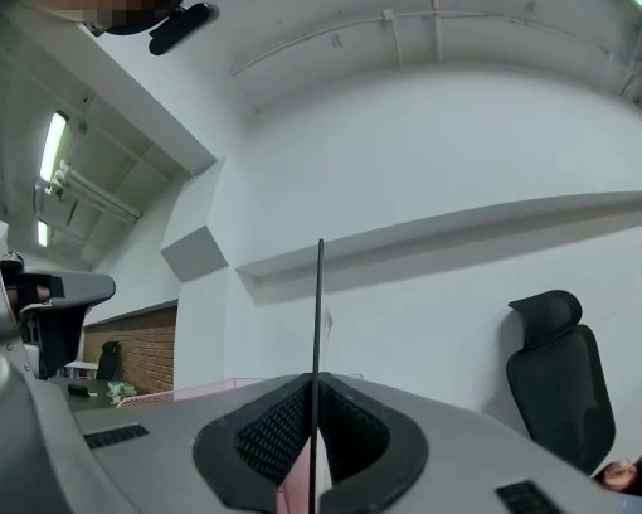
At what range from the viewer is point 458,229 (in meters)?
0.690

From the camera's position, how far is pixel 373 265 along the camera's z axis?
78.6 centimetres

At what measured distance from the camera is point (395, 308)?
68.3cm

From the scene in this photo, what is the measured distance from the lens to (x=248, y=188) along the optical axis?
1070mm

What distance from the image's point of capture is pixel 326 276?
0.841 metres

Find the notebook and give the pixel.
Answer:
(319, 326)

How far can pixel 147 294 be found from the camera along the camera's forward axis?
3.903ft

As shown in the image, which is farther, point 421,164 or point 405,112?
point 405,112

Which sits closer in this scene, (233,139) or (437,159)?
(437,159)

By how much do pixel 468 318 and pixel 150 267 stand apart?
7.205 feet

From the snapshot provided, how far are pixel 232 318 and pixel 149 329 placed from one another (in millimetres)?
1319

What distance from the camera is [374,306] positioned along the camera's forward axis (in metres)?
0.714

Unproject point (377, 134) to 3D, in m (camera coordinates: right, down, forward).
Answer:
(0.288, -0.638, 0.886)

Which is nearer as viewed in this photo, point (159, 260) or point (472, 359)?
point (472, 359)

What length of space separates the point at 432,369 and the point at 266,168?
130.9 centimetres

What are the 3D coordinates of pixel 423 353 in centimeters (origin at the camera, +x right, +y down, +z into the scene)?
(37.3, 33.8, 57.9)

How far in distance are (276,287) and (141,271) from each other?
1574 millimetres

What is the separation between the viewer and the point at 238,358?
27.08 inches
